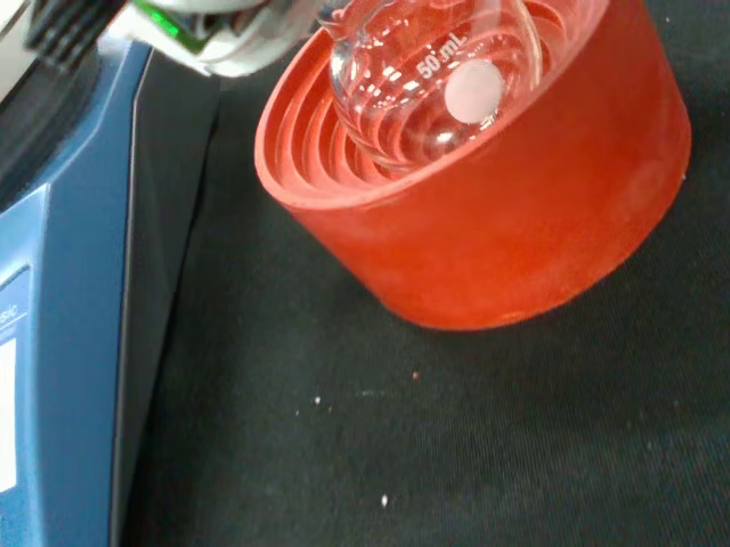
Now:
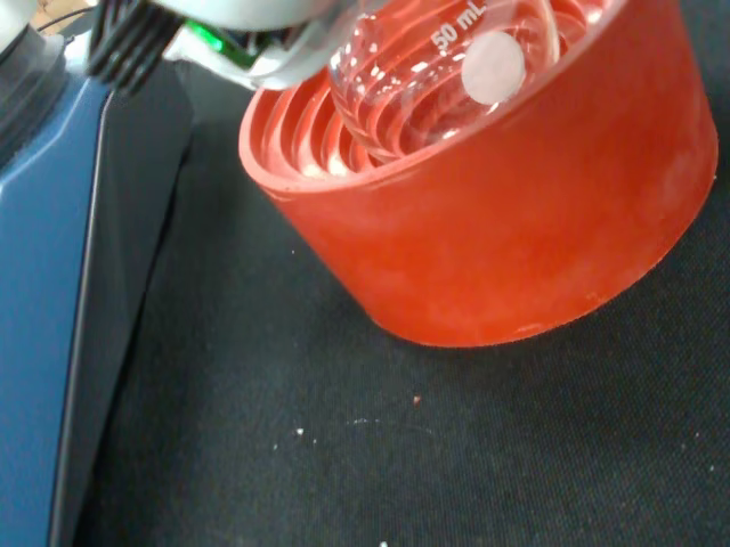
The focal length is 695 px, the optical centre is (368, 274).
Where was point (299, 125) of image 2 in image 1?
[309, 128]
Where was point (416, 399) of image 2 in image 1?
[415, 375]
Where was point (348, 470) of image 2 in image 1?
[357, 435]
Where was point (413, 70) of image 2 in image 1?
[405, 88]
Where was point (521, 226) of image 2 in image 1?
[497, 234]
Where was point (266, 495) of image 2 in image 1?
[290, 454]
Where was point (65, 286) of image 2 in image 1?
[113, 270]
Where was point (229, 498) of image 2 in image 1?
[260, 455]
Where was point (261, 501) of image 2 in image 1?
[286, 459]
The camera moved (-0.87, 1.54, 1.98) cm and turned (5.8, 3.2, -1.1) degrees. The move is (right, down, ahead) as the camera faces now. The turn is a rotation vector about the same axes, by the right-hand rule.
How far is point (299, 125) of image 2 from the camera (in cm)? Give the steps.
Match in image 1: (309, 128)
Lens distortion: small
With the camera's turn undone = (309, 128) rotated by (-5.8, -3.2, 1.1) degrees = (273, 198)
Parallax in y = 198 − 125 = 73 px
Pixels from centre = 198 − 274 = -76 px
Depth = (focal length × move down − pixels from centre × move ahead) / parallax = (695 × 1.54 − (-76) × 1.98) / 73 = (1070.3 − (-150.48)) / 73 = 1220.78 / 73 = 16.7 cm
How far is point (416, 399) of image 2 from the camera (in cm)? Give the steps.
Match in image 1: (415, 375)
Lens distortion: small
With the camera's turn undone = (415, 375) rotated by (-5.8, -3.2, 1.1) degrees = (374, 448)
Parallax in y = 448 − 399 = 49 px
Pixels from centre = 448 − 274 = 174 px
Depth = (focal length × move down − pixels from centre × move ahead) / parallax = (695 × 1.54 − 174 × 1.98) / 49 = (1070.3 − 344.52) / 49 = 725.78 / 49 = 14.8 cm
